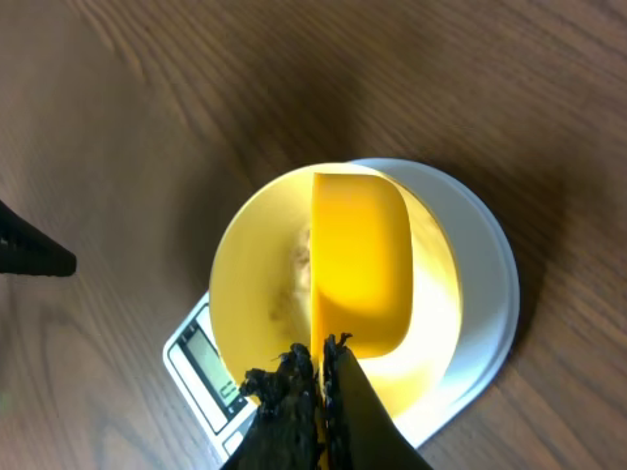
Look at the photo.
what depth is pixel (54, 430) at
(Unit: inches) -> 13.8
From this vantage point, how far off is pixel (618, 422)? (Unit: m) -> 0.206
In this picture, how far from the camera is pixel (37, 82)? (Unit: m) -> 0.441
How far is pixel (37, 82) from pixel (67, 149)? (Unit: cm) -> 10.4
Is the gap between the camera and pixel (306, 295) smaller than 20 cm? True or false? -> False.
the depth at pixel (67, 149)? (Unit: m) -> 0.403
